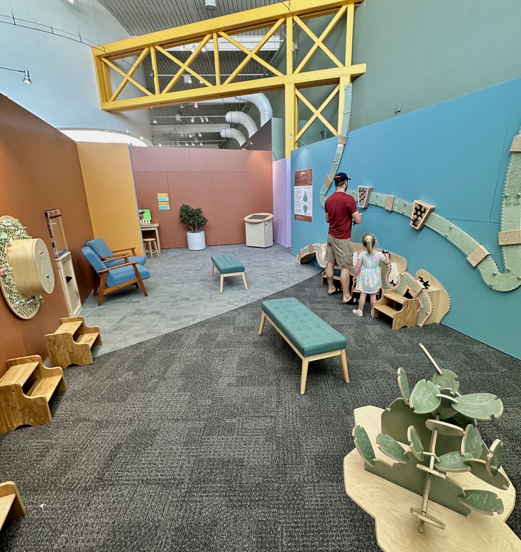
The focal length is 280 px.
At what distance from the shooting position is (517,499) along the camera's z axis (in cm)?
151

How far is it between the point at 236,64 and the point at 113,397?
12.1 m

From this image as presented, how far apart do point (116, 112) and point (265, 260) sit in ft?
20.7

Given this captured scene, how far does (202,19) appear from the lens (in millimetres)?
8203

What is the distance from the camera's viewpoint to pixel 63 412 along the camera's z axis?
2.25m

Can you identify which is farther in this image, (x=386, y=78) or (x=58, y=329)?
(x=386, y=78)

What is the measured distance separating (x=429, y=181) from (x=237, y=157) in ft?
21.7

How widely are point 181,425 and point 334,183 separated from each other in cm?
474

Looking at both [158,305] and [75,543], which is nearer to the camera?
[75,543]

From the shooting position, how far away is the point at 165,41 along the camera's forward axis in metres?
7.20

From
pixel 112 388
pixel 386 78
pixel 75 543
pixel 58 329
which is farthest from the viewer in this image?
pixel 386 78

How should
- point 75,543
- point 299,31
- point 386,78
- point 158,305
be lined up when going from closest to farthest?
1. point 75,543
2. point 158,305
3. point 386,78
4. point 299,31

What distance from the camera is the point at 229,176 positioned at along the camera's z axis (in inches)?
351

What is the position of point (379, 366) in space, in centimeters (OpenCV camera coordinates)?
(115, 88, 269)

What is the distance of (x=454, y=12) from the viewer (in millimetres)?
3875

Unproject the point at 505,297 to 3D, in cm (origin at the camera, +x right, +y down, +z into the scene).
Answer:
(244, 22, 276)

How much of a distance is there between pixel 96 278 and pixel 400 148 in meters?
5.44

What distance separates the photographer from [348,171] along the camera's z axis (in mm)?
4898

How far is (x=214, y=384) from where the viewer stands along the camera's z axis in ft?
8.27

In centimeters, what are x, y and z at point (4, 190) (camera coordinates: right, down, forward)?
(-233, -78, 252)

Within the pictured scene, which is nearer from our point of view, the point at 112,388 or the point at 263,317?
the point at 112,388

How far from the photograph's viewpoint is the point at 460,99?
2.99 meters

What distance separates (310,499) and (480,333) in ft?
8.63
